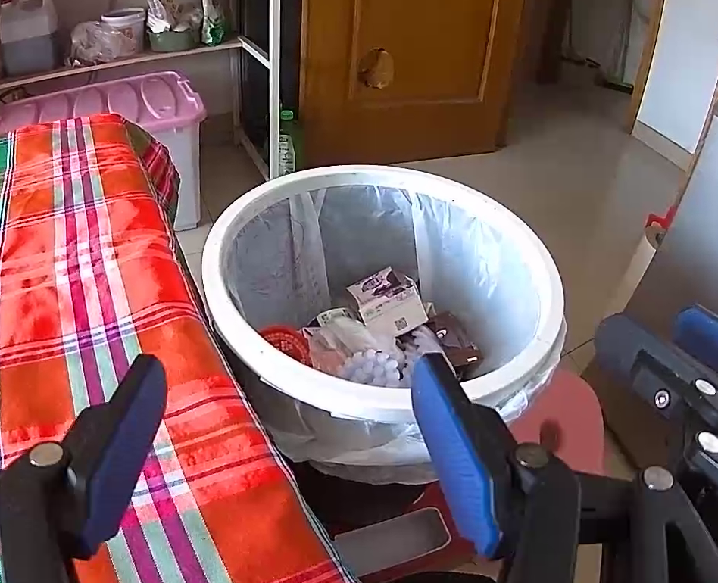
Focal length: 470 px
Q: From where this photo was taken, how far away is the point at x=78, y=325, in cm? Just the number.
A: 23.1
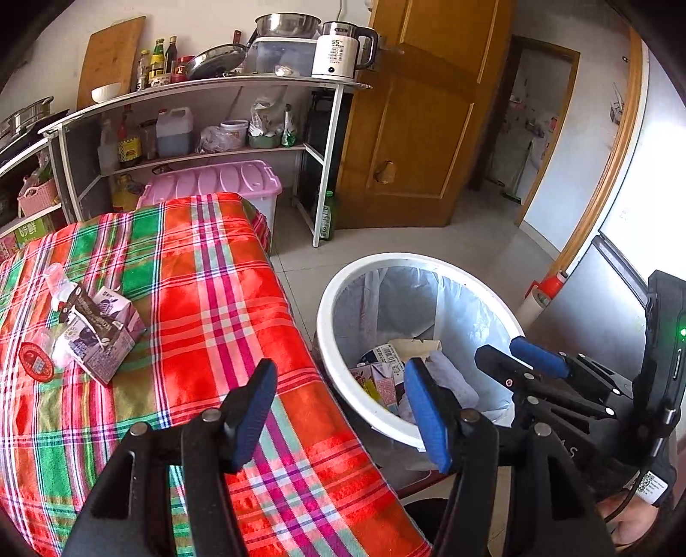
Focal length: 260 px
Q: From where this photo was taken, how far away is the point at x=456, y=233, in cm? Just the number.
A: 156.9
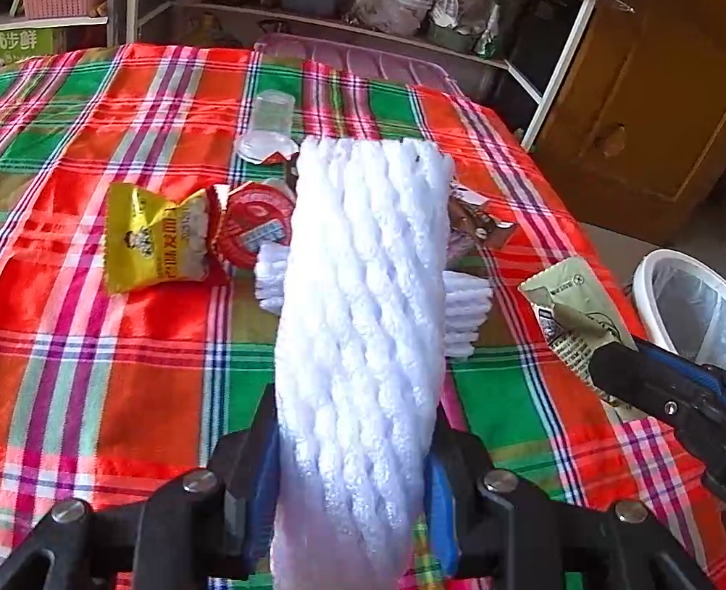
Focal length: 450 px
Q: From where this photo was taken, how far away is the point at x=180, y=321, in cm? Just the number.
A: 19.4
